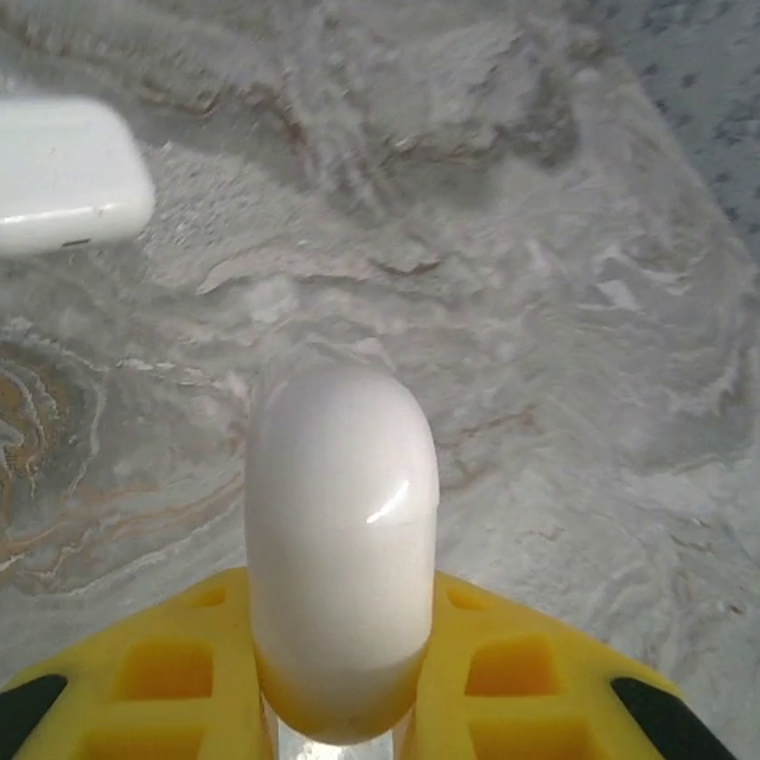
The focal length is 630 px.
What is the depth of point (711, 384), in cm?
38.3
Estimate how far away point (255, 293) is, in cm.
21.7
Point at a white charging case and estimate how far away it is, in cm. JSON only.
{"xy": [28, 176], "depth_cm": 16.4}
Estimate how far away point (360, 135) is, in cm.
28.1
